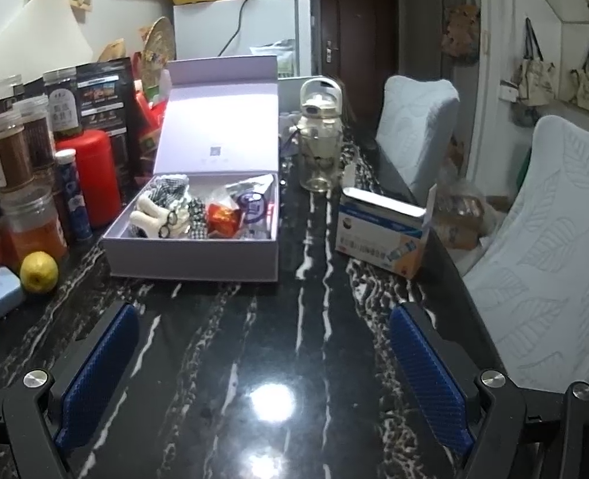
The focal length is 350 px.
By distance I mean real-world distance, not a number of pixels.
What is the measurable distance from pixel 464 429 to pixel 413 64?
400.4 cm

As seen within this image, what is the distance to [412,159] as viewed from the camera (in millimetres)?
773

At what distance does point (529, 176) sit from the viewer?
588 mm

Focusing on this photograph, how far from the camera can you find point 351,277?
0.443 metres

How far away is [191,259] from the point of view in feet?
1.355

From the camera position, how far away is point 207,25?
1.077 metres

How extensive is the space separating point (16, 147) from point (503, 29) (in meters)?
2.277

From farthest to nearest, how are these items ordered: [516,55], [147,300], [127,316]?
[516,55] > [147,300] > [127,316]

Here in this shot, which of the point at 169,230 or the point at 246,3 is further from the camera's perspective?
the point at 246,3

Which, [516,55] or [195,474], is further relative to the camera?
[516,55]

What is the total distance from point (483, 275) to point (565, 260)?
7.90 inches

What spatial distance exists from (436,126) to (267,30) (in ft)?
2.506

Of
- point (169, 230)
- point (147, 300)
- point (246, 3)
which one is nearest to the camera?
point (147, 300)

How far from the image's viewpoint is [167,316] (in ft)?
1.216

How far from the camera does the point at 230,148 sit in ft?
1.975

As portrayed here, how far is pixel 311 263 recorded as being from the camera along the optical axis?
468mm

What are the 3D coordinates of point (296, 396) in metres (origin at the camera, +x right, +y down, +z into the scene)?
(0.004, 0.138, 0.289)

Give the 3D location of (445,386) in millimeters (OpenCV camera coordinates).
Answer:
(41, 39, 83)

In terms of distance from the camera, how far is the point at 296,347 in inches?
13.42

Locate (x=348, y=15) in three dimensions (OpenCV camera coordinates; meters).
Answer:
(0.665, -2.500, 3.399)

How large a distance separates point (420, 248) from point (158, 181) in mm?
386

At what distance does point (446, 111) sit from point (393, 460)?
2.142 ft
